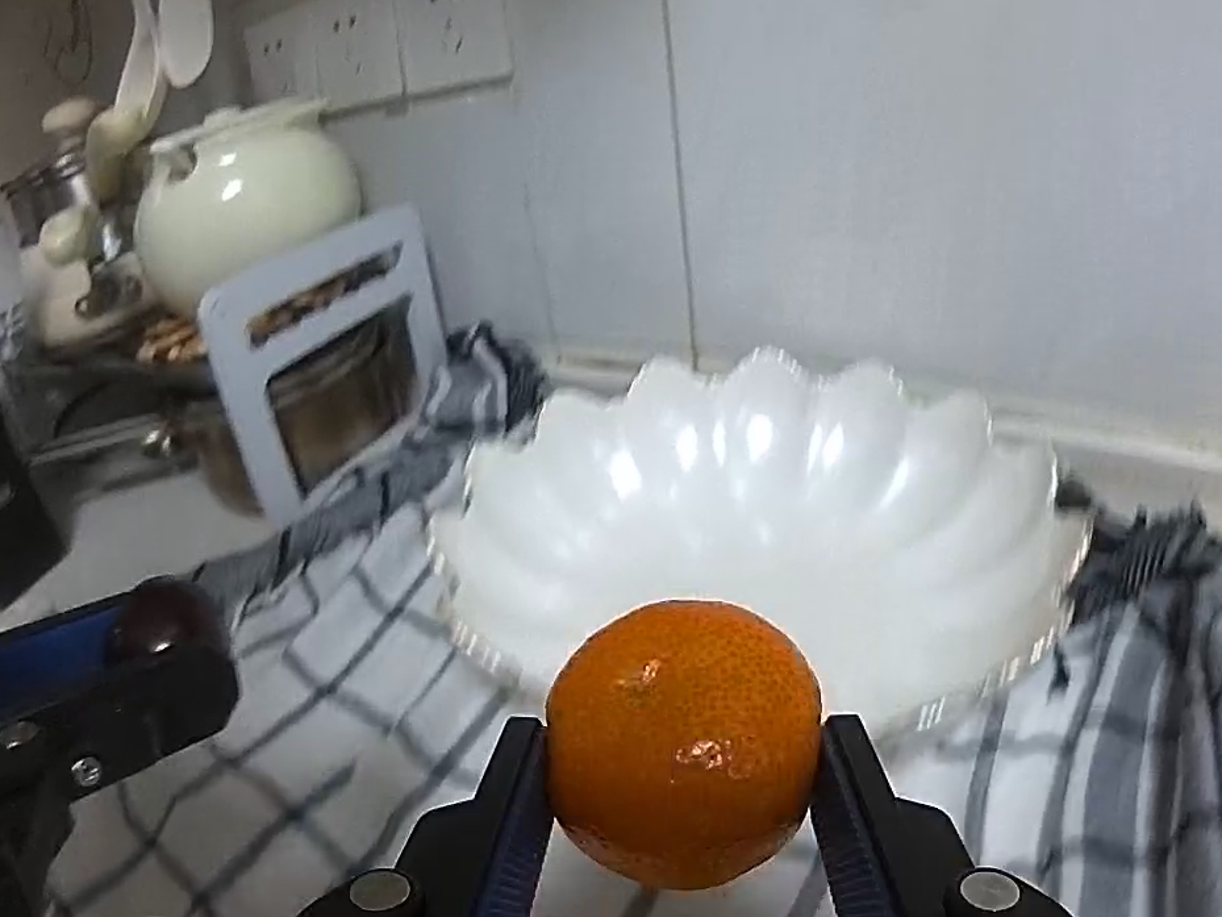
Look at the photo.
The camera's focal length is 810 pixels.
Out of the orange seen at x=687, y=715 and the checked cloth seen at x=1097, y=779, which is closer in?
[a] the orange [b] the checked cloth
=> a
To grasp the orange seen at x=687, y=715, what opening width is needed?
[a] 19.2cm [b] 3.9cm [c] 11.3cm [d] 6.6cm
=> b
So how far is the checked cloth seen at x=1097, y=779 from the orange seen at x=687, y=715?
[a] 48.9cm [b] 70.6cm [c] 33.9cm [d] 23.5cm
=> d
